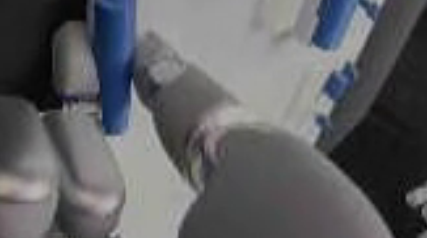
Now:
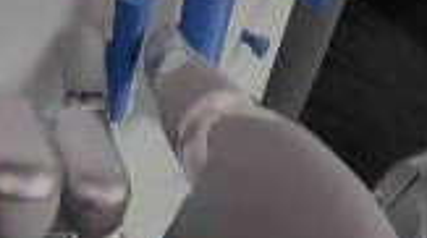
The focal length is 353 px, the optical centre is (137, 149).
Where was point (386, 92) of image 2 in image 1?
out of view
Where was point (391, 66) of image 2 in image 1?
out of view
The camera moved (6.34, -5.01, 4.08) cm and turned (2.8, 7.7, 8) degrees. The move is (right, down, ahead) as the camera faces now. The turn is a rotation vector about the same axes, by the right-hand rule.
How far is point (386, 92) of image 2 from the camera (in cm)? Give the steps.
Same point in image 1: out of view, so can't triangulate
Estimated depth ≈ 152.8 cm
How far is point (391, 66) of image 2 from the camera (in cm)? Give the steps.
Same point in image 1: out of view, so can't triangulate
Estimated depth ≈ 169.6 cm
